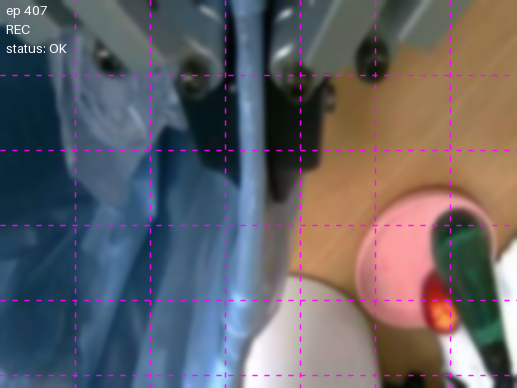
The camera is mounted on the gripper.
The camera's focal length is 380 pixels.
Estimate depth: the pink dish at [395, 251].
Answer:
around 56.0 cm
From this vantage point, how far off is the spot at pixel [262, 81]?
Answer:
around 9.5 cm
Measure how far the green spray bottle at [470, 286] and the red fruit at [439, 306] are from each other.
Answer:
around 7.2 cm
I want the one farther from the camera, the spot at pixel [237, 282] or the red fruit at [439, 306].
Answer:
the red fruit at [439, 306]
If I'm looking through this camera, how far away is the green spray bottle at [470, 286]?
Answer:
around 45.9 cm
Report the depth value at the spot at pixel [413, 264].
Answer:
around 57.0 cm
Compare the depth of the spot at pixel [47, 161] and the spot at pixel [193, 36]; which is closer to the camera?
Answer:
the spot at pixel [193, 36]
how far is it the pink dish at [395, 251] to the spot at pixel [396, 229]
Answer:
around 3.4 cm
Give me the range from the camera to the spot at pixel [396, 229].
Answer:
around 53.9 cm
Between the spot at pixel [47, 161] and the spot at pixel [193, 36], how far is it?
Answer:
around 20.0 cm
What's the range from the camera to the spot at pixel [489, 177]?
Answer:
around 49.6 cm
